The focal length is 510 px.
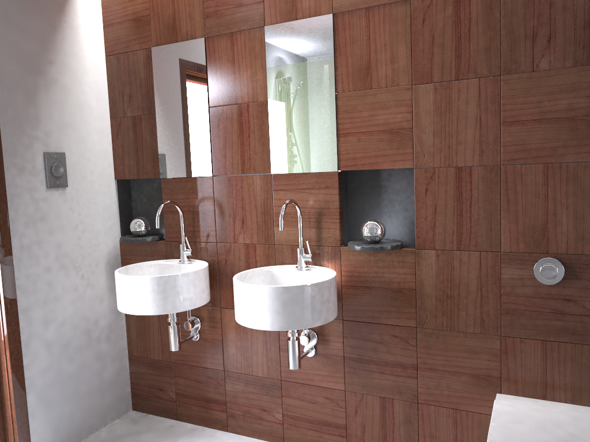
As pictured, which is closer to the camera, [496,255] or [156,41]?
[496,255]

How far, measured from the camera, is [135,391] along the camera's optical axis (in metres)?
2.79

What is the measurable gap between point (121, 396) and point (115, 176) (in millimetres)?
1180

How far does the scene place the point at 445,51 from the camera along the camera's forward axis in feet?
6.19

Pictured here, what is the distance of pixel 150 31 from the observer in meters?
2.48

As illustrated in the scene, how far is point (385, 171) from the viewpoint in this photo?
2.16m

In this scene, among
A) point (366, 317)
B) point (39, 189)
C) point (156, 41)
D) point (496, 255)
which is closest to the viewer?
point (496, 255)

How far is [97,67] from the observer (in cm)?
258

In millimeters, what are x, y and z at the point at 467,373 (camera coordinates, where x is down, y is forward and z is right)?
(591, 1982, 669)

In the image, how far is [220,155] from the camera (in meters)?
2.38

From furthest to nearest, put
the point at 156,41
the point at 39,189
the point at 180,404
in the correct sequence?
the point at 180,404 > the point at 156,41 > the point at 39,189

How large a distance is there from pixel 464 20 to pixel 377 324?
1222 mm

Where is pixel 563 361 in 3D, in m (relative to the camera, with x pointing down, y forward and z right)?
(0.50, 1.82, 0.96)

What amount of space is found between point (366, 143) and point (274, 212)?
52cm

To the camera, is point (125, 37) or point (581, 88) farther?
point (125, 37)

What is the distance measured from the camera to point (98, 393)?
260 cm

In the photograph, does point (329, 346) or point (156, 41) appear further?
point (156, 41)

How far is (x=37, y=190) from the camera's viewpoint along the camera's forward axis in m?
2.29

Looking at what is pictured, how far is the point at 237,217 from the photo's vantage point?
2374 mm

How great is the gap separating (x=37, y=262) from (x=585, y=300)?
2222 millimetres

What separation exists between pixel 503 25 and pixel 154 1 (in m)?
1.60

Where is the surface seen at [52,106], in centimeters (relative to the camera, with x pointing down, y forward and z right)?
(-53, 235, -112)

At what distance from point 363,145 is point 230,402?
4.62ft
